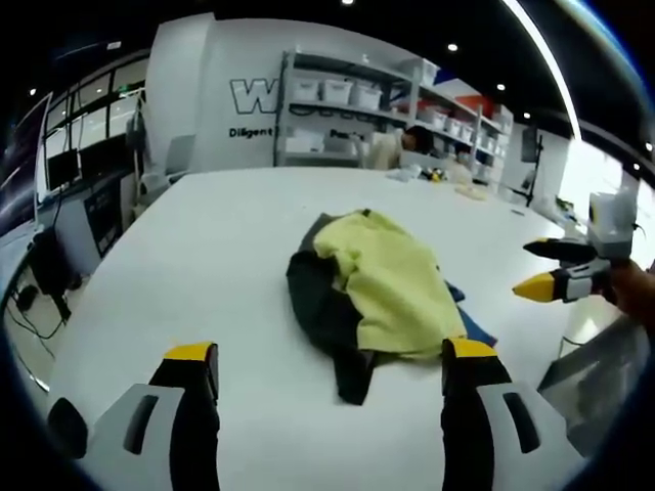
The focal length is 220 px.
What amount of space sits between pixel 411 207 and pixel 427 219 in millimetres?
93

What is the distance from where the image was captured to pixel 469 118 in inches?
109.43

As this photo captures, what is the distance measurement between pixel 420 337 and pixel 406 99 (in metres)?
3.015

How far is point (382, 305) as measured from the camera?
0.730 feet

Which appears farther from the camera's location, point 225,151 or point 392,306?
point 225,151

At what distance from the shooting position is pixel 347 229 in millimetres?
406

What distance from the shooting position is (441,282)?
25.3cm

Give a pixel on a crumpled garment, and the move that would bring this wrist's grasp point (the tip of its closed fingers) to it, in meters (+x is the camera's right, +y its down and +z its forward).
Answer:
[385, 286], offset (0.060, -0.004, 0.106)

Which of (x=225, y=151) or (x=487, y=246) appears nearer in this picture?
(x=487, y=246)

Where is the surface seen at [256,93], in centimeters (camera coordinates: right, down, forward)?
(-88.7, -176.8, 198.3)

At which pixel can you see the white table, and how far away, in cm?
[184, 256], 31.4 cm

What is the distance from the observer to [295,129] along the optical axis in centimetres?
209.4

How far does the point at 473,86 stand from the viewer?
2.861 meters

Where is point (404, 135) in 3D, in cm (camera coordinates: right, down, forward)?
(56.0, -84.3, 146.5)

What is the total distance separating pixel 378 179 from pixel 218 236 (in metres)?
0.792

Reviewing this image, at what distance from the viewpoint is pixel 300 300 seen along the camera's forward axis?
23.6 centimetres

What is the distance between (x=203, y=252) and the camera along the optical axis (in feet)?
1.085

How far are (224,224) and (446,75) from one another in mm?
4385

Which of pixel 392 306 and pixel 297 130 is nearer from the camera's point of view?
pixel 392 306
